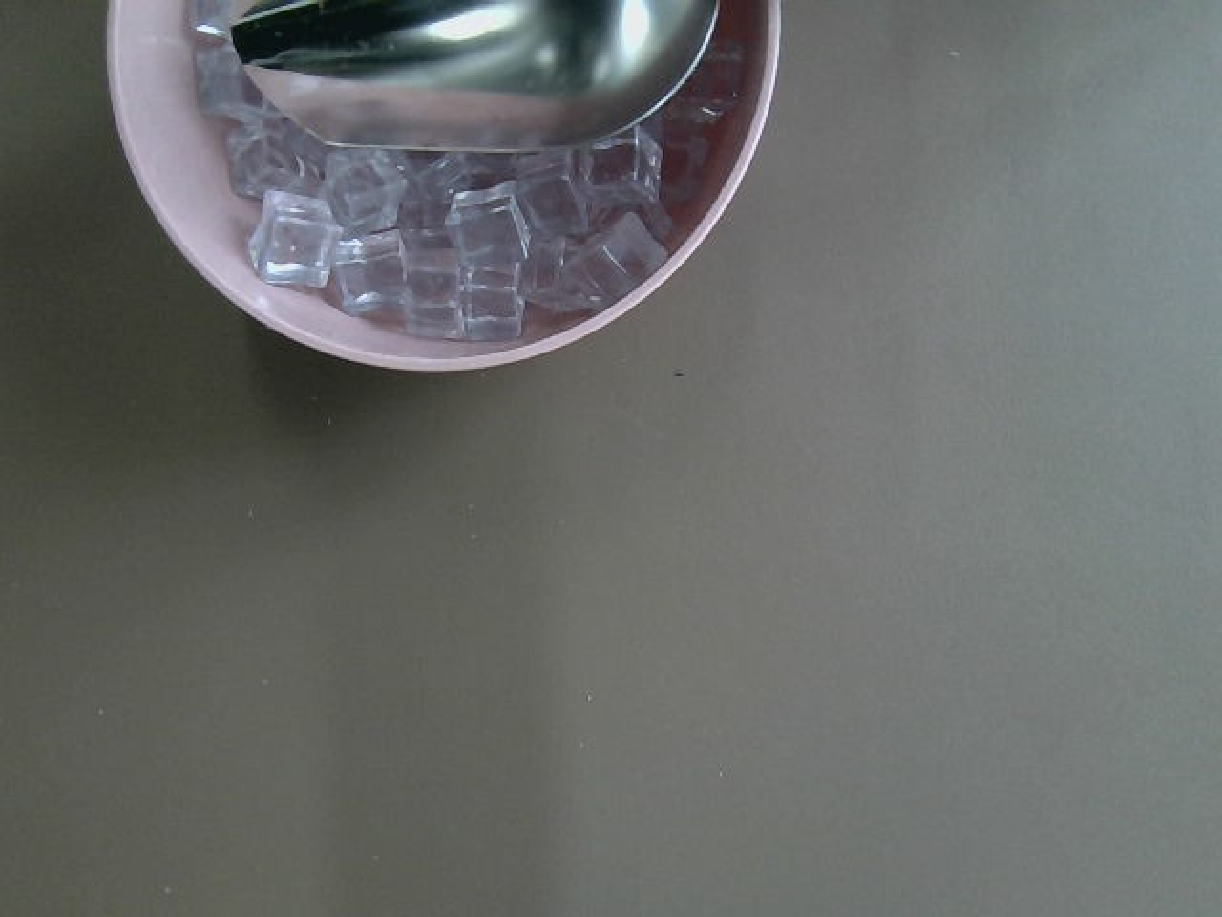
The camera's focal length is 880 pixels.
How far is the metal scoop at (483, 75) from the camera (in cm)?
27.5
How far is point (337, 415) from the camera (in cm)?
35.7
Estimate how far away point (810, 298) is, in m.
0.35
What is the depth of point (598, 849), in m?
0.35
